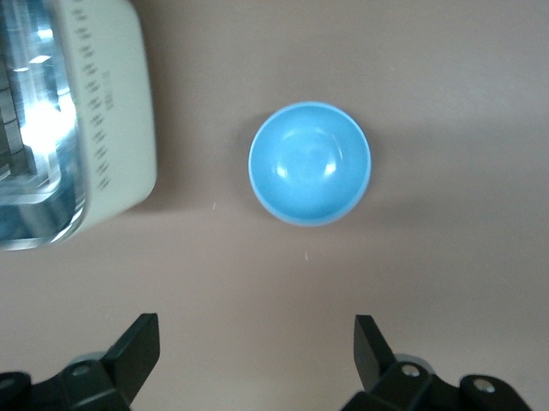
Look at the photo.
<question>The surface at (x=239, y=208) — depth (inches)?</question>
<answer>I'd estimate 16.9 in.</answer>
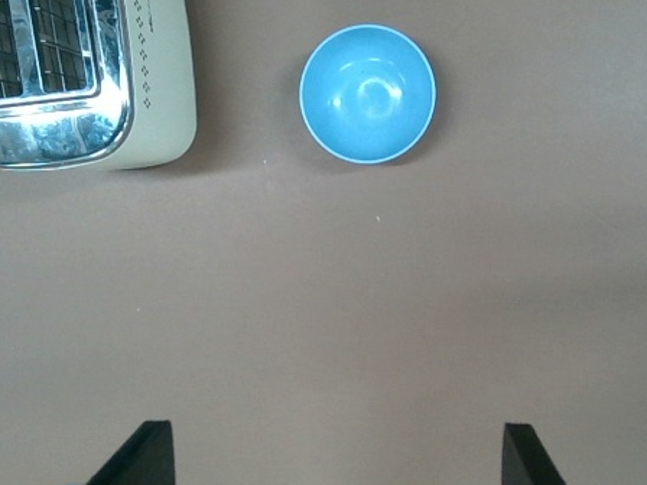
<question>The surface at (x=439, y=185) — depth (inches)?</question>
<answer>I'd estimate 23.8 in.</answer>
